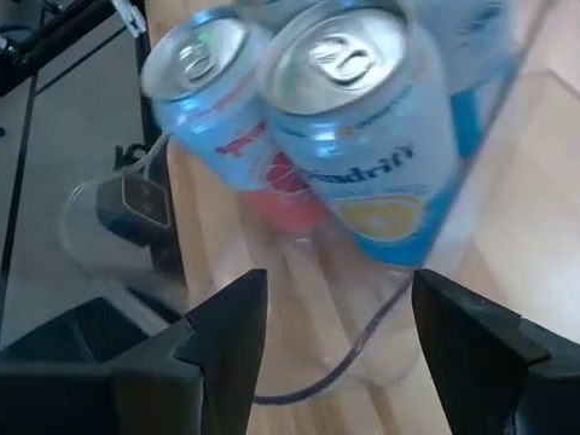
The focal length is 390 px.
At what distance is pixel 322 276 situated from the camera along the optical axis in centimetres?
24.0

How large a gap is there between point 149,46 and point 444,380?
54.6 cm

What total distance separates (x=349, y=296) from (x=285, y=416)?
0.242ft

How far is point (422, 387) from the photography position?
0.617 ft

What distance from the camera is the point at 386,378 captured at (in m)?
0.20

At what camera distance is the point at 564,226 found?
190 millimetres

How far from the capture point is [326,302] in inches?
9.11

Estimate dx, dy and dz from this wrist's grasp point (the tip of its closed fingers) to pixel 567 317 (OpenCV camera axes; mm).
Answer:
(112, 26, 64)

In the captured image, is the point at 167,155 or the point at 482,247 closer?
the point at 482,247

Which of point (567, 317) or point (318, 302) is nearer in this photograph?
point (567, 317)

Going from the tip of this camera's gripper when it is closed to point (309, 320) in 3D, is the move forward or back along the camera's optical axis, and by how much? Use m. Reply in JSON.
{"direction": "forward", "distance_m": 0.122}

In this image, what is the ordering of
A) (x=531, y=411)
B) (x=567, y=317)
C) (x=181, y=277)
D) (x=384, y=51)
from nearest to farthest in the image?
(x=531, y=411)
(x=384, y=51)
(x=567, y=317)
(x=181, y=277)

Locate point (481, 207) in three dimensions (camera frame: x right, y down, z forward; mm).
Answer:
(106, -6, 214)

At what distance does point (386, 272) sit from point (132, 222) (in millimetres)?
179

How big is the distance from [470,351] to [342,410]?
0.478 ft

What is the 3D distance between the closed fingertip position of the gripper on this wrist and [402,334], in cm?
11.3

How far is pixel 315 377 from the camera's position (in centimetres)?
21.4

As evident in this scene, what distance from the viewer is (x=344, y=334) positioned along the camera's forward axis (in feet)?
0.71

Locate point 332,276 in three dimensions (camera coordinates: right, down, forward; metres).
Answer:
(0.026, 0.035, 0.237)

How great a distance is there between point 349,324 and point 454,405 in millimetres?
139

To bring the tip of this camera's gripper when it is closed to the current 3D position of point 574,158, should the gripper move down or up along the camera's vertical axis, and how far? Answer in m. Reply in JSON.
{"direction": "up", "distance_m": 0.051}

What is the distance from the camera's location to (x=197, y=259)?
294 millimetres

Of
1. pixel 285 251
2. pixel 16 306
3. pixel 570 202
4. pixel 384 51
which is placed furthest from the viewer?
pixel 16 306

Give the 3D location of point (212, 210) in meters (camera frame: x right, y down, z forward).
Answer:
(-0.061, -0.005, 0.311)

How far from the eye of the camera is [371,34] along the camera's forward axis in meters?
0.13

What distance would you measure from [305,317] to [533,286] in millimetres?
121

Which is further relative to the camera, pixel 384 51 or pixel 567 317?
pixel 567 317
